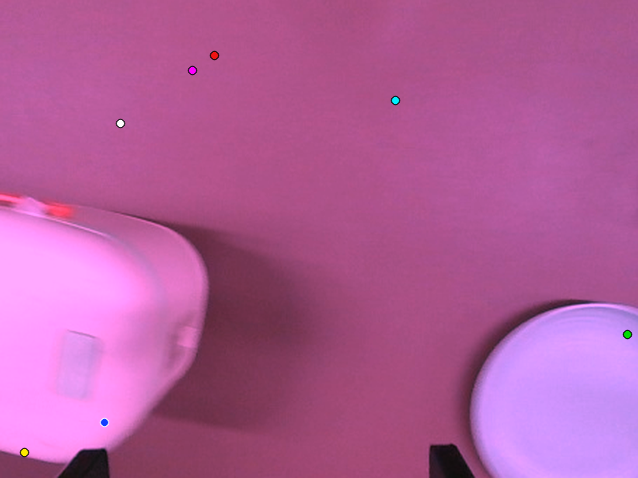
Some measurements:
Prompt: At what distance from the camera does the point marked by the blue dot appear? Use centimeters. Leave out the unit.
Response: 35.7

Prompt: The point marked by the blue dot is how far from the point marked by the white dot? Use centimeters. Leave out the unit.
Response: 28.2

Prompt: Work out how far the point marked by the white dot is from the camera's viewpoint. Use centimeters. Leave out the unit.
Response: 50.9

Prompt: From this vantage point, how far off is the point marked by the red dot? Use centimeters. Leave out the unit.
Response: 49.7

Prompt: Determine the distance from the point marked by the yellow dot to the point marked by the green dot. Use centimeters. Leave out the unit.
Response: 48.9

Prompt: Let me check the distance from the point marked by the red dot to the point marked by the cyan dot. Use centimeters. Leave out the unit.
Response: 17.0

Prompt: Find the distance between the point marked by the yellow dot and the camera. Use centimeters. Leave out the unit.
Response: 35.6

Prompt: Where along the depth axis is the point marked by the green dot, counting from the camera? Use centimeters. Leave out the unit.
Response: 47.3

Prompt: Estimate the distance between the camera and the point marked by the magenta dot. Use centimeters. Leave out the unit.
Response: 50.0

